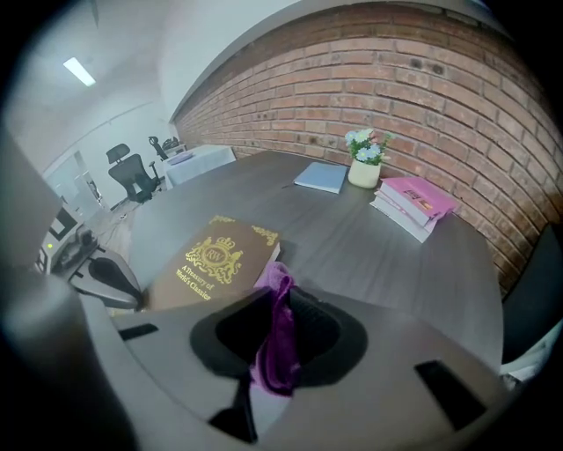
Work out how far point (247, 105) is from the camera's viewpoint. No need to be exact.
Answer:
70 cm
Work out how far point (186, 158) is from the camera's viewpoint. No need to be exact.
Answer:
94 cm
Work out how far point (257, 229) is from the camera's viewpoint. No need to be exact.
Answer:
22 cm
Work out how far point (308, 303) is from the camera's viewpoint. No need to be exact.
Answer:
8 cm
